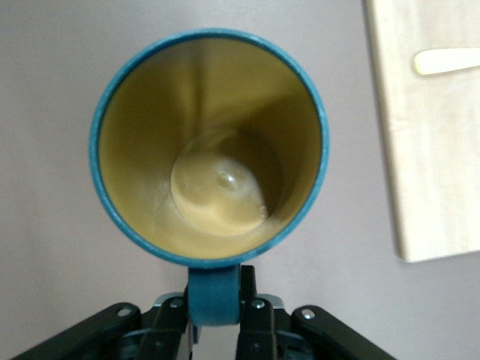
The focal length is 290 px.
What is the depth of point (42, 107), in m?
0.286
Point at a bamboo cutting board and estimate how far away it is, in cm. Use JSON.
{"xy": [429, 112], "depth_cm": 29.2}
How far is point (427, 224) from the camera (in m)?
0.300
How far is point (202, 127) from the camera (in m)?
0.184
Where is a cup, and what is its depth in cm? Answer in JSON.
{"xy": [208, 135], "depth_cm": 19.3}
